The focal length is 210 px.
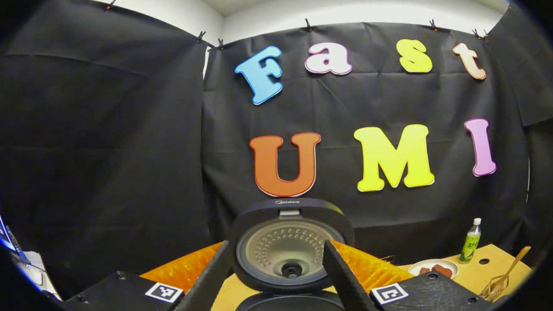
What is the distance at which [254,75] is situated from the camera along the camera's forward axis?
923 millimetres

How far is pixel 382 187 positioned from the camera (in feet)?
2.294

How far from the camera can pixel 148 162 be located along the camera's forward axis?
0.693 metres

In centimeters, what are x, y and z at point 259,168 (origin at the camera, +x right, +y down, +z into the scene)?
(-7.0, 6.1, 83.8)

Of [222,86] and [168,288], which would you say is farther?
[222,86]

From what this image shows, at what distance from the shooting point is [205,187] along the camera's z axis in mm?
894

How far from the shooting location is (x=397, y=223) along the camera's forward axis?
652mm

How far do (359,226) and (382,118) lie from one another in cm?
50.6

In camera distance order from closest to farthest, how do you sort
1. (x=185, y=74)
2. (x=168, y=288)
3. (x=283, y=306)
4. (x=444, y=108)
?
(x=168, y=288) → (x=283, y=306) → (x=444, y=108) → (x=185, y=74)

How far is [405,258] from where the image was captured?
2.000ft

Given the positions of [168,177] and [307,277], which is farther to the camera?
[168,177]

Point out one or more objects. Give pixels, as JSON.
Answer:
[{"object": "spoon", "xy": [523, 252]}]

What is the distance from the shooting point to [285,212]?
26.7 centimetres

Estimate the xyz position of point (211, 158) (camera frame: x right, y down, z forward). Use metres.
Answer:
(-0.296, 0.015, 0.889)

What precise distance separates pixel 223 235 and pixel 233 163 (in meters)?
0.395

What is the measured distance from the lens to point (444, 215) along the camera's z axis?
572mm

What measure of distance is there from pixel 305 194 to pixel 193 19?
62.72 inches

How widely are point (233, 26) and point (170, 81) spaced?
0.790 m
